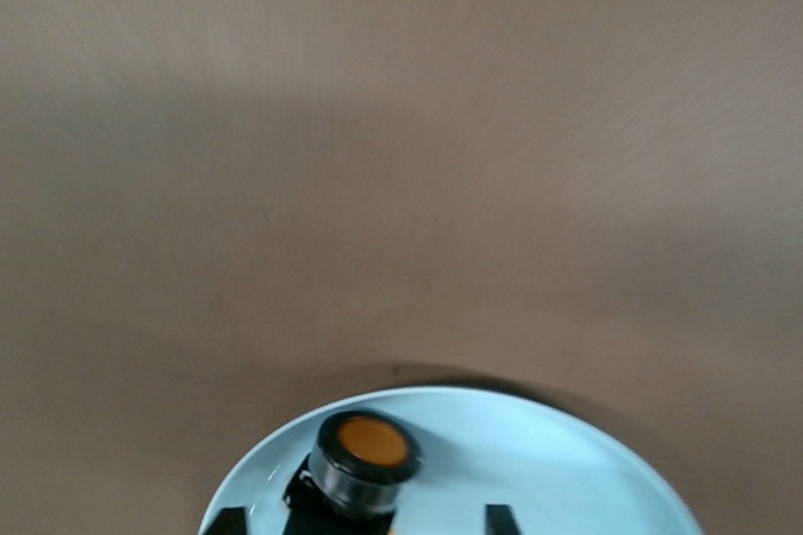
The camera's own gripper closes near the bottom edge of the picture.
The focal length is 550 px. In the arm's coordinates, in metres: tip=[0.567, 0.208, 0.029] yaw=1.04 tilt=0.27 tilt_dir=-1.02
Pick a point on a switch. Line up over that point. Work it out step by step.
Switch: pixel (345, 521)
Spot straight below the gripper: (371, 514)
Error right in the picture ≈ -0.009 m
Error up in the picture ≈ -0.005 m
Picture right, in the arm's axes = (cos(yaw), sin(yaw)) = (cos(1.04), sin(1.04)) = (0.506, 0.862)
Picture up, in the arm's axes = (-sin(yaw), cos(yaw)) = (-0.862, 0.506)
Move = error right · picture right + error up · picture up = -0.009 · (0.506, 0.862) + (-0.005) · (-0.862, 0.506) = (0.000, -0.010) m
New position = tip + move = (0.567, 0.208) + (0.000, -0.010) = (0.567, 0.198) m
Length of the move = √(0.000² + (-0.010)²) = 0.010 m
Already lined up (within 0.02 m)? 0.010 < 0.02, so yes
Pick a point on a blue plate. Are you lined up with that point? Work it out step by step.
Blue plate: pixel (581, 513)
Spot straight below the gripper: (371, 514)
Error right in the picture ≈ 0.071 m
Error up in the picture ≈ -0.015 m
Picture right, in the arm's axes = (cos(yaw), sin(yaw)) = (cos(1.04), sin(1.04)) = (0.506, 0.862)
Picture up, in the arm's axes = (-sin(yaw), cos(yaw)) = (-0.862, 0.506)
Move = error right · picture right + error up · picture up = 0.071 · (0.506, 0.862) + (-0.015) · (-0.862, 0.506) = (0.049, 0.054) m
New position = tip + move = (0.567, 0.208) + (0.049, 0.054) = (0.616, 0.262) m
Length of the move = √(0.049² + 0.054²) = 0.073 m
Lined up (within 0.02 m)? 0.073 ≥ 0.02, so no
